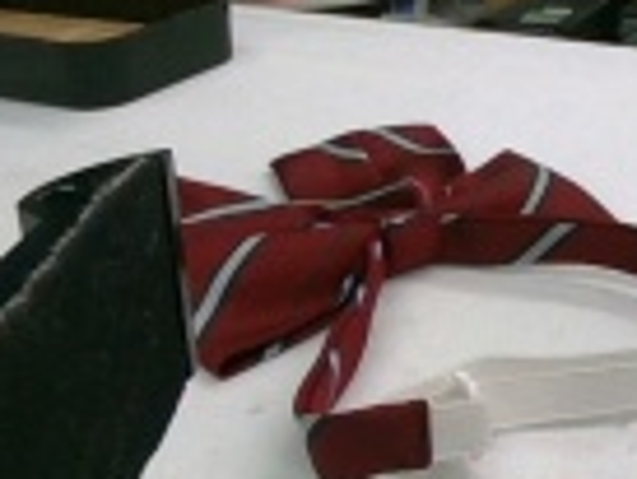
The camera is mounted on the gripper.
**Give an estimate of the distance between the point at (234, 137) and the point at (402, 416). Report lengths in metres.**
0.225

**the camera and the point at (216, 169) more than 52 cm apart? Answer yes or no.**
no

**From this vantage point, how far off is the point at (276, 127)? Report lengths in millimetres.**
409

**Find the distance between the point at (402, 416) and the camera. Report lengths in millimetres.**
194

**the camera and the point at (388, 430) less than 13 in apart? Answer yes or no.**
yes

